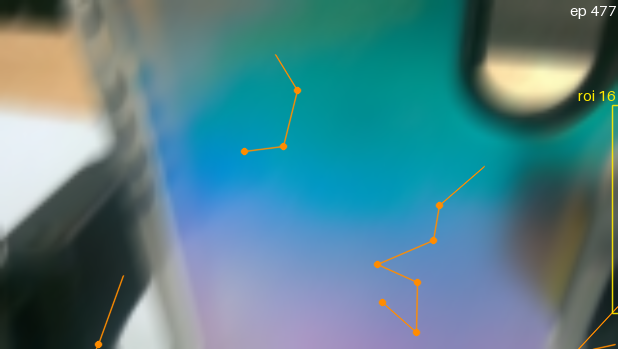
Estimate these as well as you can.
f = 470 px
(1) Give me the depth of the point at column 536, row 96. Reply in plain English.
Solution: I'd say 270 millimeters.
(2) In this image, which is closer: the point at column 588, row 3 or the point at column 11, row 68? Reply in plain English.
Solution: That would be the point at column 11, row 68.
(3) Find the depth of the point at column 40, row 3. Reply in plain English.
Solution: It's 1445 millimeters away.
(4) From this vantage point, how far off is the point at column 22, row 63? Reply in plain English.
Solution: Approximately 380 millimeters.
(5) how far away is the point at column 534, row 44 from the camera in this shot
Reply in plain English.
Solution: I'd estimate 1148 millimeters.
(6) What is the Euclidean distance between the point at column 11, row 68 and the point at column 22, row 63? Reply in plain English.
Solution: Best guess: 9 millimeters.
